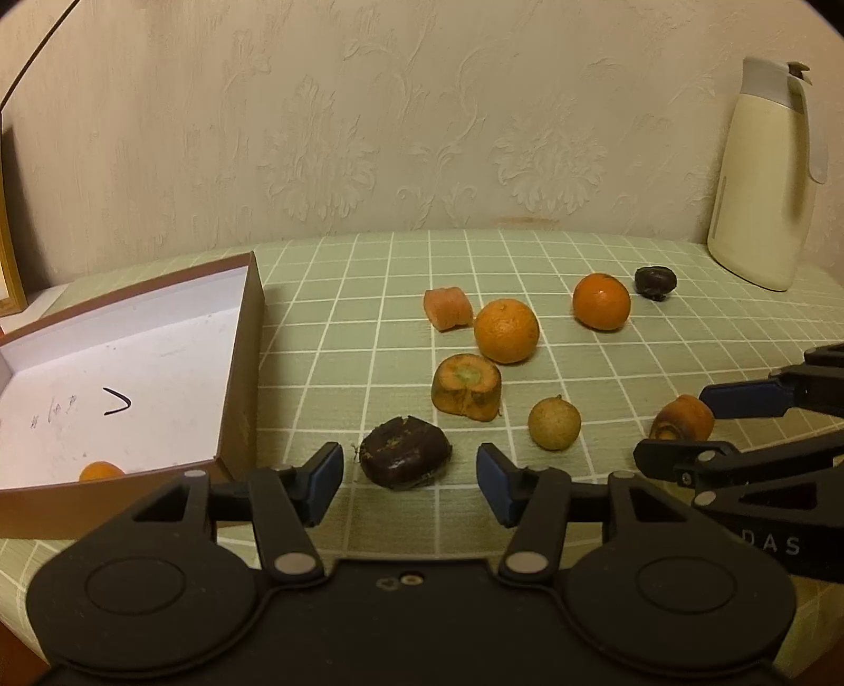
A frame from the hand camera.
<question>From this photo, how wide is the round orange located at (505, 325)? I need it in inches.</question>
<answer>Approximately 1.5 inches.</answer>
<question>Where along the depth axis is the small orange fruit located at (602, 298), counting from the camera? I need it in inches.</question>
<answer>9.6 inches.</answer>
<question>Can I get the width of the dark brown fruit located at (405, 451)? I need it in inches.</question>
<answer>Around 1.3 inches across.</answer>
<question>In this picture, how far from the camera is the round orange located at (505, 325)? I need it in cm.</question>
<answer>Roughly 22.1 centimeters from the viewpoint.</answer>
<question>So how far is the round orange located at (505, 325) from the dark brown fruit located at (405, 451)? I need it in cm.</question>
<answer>My estimate is 10.4 centimeters.</answer>
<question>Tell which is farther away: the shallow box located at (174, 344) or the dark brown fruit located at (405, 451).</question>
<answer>The shallow box is more distant.</answer>
